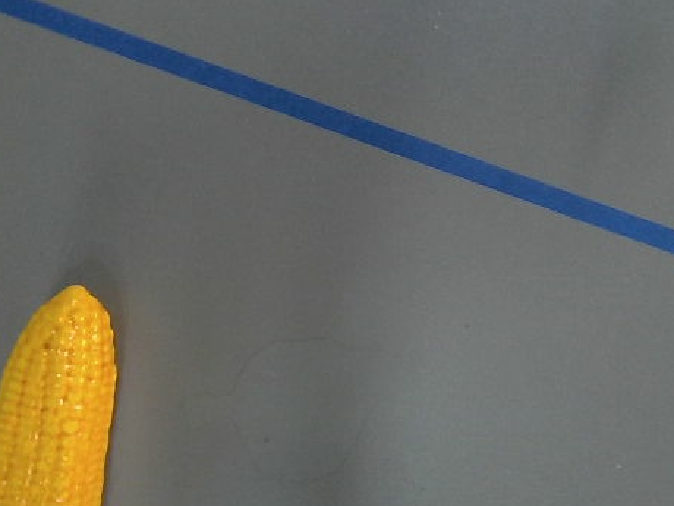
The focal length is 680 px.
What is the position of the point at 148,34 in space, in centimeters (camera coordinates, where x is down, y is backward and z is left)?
(-9.4, -29.4, 8.1)

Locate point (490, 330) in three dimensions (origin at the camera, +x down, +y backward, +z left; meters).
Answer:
(0.035, -0.299, -0.068)

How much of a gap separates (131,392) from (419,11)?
0.699ft

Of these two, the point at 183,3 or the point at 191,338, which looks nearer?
the point at 183,3

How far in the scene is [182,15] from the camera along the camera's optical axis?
0.292 m

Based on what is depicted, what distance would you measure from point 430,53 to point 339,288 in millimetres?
110

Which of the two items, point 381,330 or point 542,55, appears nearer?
point 542,55

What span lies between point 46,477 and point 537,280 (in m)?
0.220

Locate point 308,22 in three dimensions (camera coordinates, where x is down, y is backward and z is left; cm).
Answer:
(-9.8, -28.7, 1.2)

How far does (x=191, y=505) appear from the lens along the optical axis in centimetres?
32.3

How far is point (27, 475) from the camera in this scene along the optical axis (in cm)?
28.4

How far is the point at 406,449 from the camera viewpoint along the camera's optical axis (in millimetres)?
310

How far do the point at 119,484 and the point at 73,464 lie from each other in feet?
0.141

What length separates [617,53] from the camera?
27.8 centimetres

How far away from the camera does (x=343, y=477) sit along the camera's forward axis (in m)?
0.315

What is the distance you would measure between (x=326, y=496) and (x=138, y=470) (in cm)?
8.7

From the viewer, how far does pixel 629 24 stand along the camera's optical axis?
275mm

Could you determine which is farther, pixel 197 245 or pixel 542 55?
pixel 197 245

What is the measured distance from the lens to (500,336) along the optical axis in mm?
299

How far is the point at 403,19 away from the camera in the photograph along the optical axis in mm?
284

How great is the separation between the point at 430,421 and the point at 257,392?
80mm
